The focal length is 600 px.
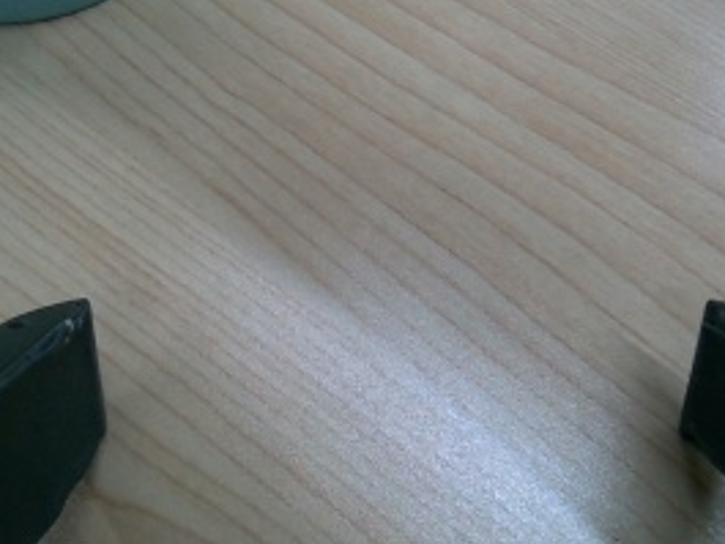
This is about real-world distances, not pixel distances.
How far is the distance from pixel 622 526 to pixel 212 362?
7.0cm

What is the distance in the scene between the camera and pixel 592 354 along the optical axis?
10.4cm

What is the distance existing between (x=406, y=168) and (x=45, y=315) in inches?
2.88

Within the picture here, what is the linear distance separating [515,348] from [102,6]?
0.123 meters

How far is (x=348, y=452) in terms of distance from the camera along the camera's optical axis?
0.311 ft

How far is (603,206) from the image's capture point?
4.64 inches

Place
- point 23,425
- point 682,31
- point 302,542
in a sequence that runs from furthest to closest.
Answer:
point 682,31, point 302,542, point 23,425

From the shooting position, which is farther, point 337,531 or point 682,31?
point 682,31

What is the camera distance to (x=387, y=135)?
0.124 m

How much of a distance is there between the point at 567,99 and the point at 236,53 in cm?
7.4

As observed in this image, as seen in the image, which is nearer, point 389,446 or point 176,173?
point 389,446

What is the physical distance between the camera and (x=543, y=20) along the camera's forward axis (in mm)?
142

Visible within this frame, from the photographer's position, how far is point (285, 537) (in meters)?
0.089

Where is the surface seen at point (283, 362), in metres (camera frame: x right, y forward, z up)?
(-0.014, 0.101, -0.015)

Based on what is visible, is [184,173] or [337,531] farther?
[184,173]

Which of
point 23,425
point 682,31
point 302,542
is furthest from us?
point 682,31

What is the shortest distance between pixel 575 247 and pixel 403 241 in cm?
3.2

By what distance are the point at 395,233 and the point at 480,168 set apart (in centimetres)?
2.3

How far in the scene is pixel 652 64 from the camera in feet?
0.446

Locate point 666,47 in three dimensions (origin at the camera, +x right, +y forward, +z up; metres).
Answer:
(0.069, 0.139, 0.051)

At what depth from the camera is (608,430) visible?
0.098m

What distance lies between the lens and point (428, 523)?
0.090 meters

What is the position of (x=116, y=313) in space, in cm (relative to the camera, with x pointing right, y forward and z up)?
(-4.4, 10.4, -0.7)
